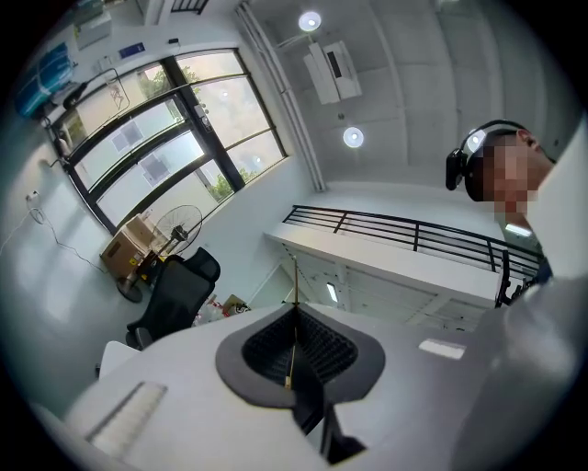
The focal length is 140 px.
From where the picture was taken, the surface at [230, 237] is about 280.2 centimeters away.
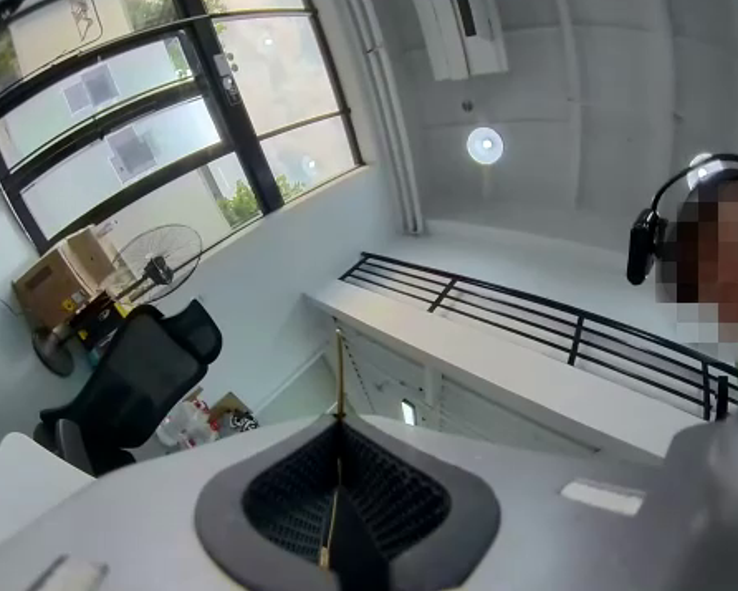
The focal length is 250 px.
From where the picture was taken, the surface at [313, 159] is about 324.3 centimeters away.
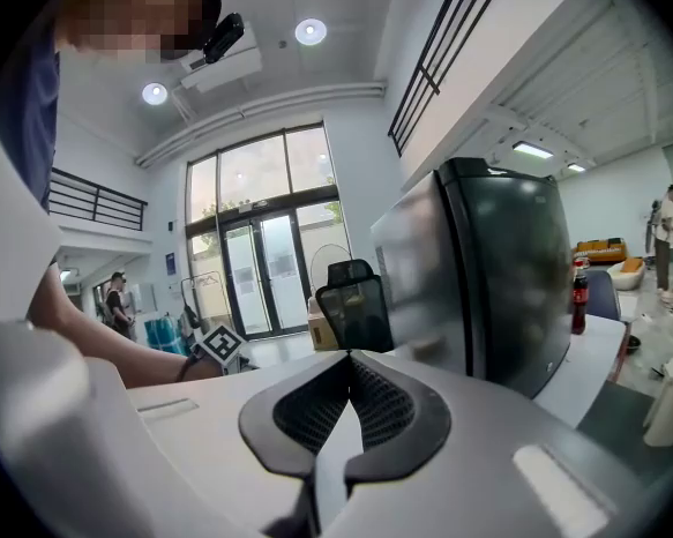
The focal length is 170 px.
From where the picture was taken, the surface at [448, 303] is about 23.4 centimeters away.
